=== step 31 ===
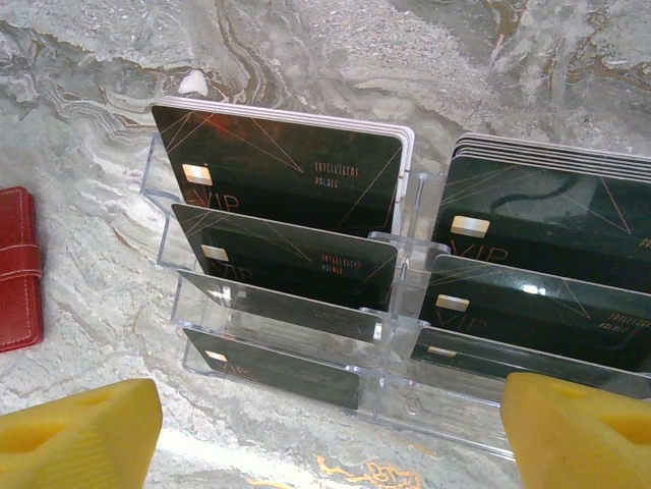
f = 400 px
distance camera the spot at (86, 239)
0.258 m
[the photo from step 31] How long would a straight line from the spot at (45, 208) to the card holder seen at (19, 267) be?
0.045 m
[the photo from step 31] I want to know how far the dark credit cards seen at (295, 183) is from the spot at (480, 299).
0.078 m
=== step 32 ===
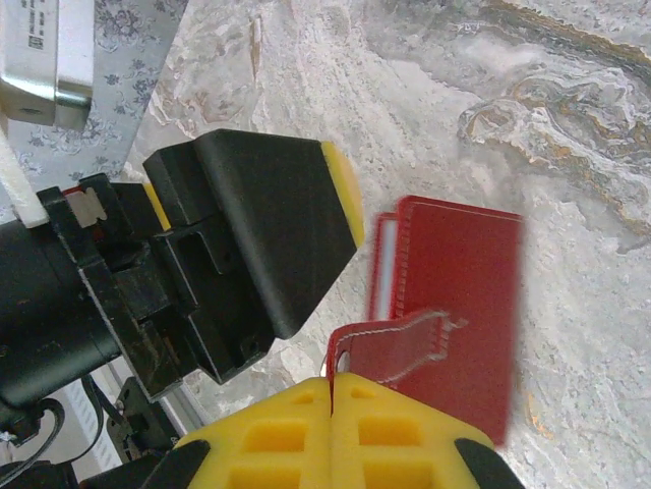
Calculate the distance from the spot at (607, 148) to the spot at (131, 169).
0.396 m
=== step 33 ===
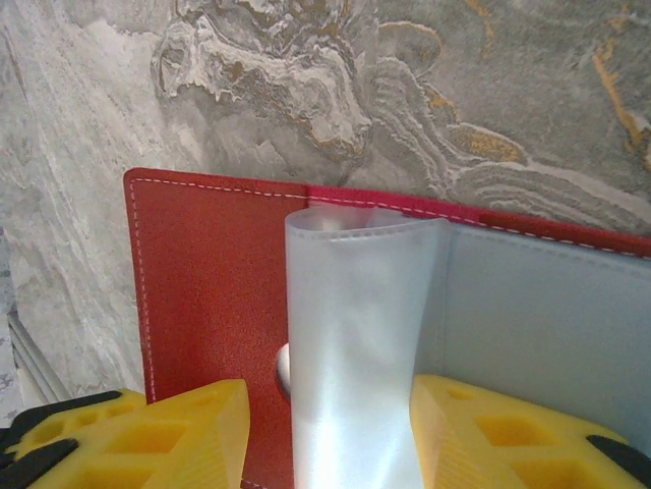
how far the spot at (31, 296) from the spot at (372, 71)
0.407 m
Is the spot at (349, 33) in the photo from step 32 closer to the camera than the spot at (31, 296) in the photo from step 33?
Yes
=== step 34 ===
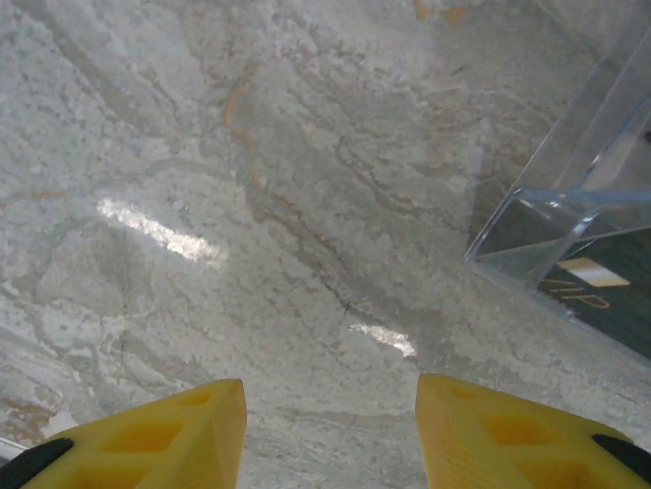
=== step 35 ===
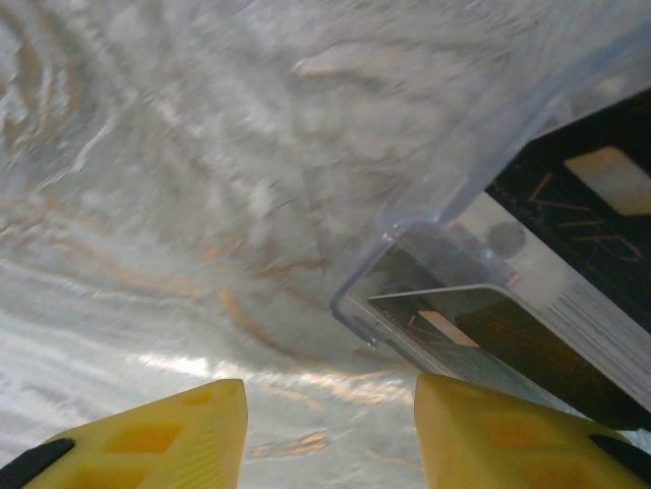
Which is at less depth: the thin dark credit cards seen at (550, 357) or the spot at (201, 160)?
The thin dark credit cards seen at (550, 357)
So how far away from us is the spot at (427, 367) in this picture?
0.101 m
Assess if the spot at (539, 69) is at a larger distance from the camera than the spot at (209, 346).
No
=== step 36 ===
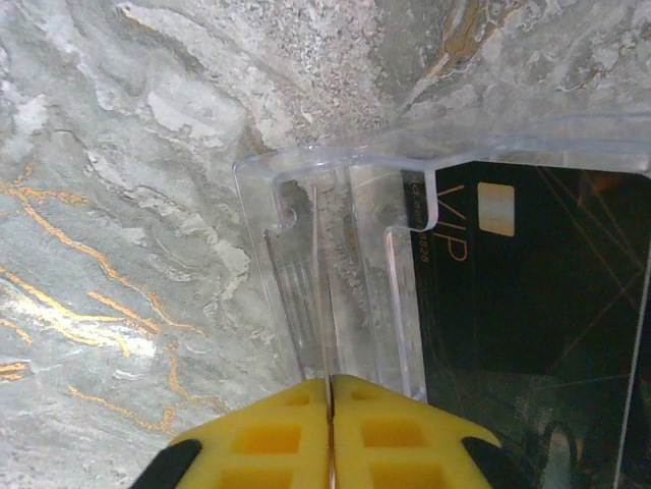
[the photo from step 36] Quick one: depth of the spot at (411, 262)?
0.133 m
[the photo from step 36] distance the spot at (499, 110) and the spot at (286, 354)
0.110 m
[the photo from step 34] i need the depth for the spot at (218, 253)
0.109 m
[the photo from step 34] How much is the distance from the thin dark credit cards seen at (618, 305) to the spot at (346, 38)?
0.100 m
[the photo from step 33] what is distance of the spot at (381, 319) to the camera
0.086 m
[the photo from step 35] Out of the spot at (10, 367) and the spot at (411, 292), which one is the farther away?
The spot at (10, 367)
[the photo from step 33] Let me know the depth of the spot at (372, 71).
0.091 m
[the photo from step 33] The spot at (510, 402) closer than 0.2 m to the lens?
Yes
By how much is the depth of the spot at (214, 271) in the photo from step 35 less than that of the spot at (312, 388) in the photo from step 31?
0.093 m
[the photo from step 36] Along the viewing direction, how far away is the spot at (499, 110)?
0.133 m
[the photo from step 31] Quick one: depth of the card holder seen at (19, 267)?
0.246 m
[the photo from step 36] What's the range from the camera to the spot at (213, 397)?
0.133 m
